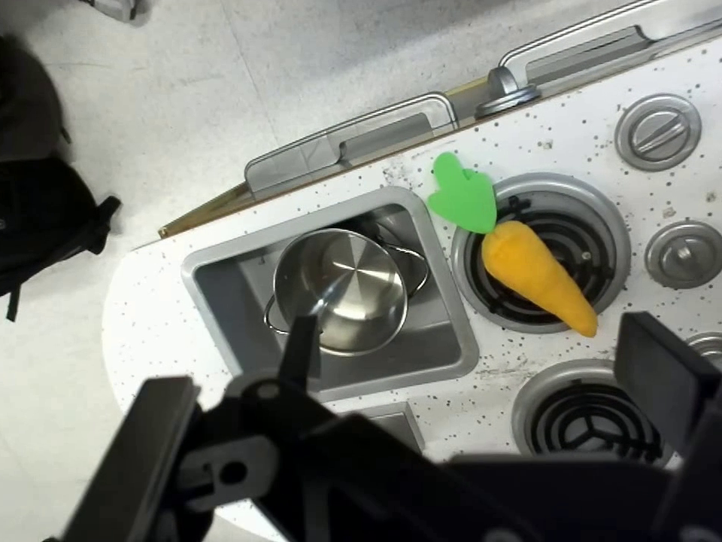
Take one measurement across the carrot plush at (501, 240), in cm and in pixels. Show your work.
True size ≈ 17.3 cm
Opposite edges: (434, 165), (586, 336)
Size in the image = √((586 - 434)² + (336 - 165)²) = 229 px
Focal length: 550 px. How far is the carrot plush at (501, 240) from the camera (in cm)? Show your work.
Distance from the camera = focal length · true size / size in the image = 550 · 17.3 / 229 = 41.6 cm
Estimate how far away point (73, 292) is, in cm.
135.3
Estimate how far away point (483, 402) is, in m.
0.50
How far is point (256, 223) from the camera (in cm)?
49.2
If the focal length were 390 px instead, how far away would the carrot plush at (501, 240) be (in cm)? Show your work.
Distance from the camera = focal length · true size / size in the image = 390 · 17.3 / 229 = 29.5 cm
